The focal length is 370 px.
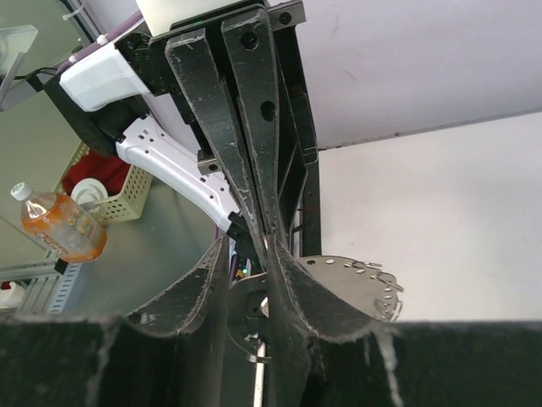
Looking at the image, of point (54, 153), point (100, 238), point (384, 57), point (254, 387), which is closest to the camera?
point (254, 387)

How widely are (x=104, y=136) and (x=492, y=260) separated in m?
0.558

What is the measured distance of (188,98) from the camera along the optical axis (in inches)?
6.93

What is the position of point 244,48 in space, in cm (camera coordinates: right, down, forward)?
(-1.2, -7.1, 16.6)

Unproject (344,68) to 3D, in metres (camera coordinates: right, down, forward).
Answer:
(0.134, -0.249, 0.681)

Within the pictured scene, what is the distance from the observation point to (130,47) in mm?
304

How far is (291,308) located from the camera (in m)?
0.078

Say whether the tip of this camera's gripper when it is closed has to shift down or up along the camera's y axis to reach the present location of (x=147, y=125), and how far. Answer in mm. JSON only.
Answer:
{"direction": "up", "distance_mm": 127}

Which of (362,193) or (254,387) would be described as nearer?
(254,387)

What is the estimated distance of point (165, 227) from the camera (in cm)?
73.6

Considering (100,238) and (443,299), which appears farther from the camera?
(100,238)

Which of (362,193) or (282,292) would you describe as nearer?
(282,292)

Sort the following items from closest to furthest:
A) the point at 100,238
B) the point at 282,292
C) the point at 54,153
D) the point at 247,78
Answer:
the point at 282,292, the point at 247,78, the point at 100,238, the point at 54,153

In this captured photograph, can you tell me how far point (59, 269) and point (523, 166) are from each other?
0.877 m

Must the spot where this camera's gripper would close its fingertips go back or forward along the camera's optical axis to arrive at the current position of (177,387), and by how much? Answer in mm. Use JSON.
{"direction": "back", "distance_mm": 94}

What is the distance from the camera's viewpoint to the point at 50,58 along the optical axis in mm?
686

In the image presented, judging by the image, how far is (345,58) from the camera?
0.667 m

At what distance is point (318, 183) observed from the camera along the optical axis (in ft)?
2.304

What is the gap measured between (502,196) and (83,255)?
2.463 feet

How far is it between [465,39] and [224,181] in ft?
1.564

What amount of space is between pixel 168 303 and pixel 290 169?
138mm

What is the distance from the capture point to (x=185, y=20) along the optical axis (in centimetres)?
17.6

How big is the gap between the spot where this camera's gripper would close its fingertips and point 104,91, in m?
0.343

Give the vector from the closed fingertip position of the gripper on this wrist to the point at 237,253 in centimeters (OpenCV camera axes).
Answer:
(-3.9, 5.4, 37.5)

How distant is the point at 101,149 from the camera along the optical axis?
49.7cm

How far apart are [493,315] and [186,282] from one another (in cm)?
49.9

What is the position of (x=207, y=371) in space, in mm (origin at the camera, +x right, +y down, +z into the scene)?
(-12, 32, 69)
